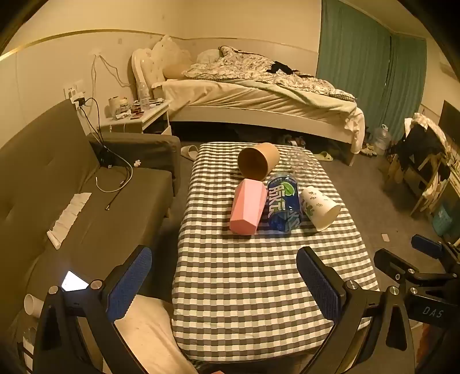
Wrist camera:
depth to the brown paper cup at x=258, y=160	44.1 cm
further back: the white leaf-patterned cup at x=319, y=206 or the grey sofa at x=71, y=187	the grey sofa
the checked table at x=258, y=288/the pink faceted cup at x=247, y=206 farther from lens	the pink faceted cup
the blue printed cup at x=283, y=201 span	11.1 cm
